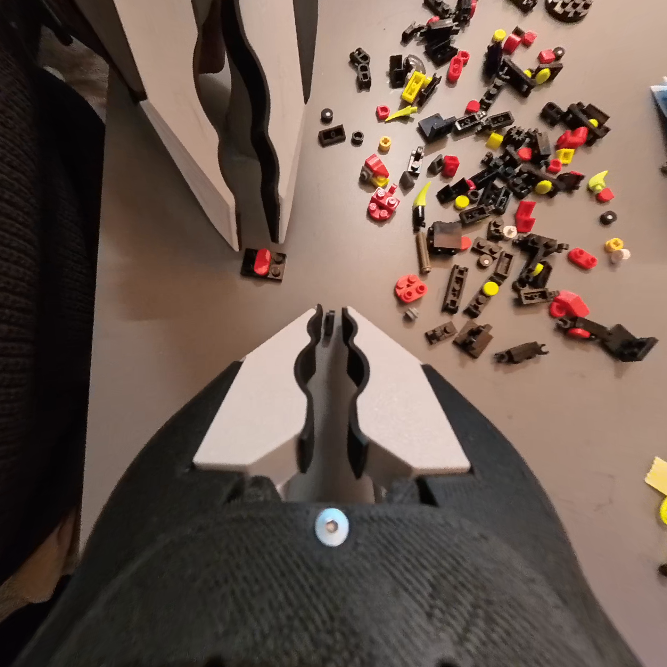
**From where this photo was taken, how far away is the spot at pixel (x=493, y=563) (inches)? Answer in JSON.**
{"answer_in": 1.8}

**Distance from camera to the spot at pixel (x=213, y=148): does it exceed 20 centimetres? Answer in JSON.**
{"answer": false}

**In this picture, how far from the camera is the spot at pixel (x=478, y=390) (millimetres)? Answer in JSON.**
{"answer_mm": 157}

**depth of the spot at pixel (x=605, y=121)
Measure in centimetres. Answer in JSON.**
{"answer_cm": 18.0}

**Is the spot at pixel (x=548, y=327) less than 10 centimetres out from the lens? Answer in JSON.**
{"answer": false}

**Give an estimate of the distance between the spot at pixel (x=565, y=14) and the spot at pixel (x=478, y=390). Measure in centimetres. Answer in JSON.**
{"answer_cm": 27.7}

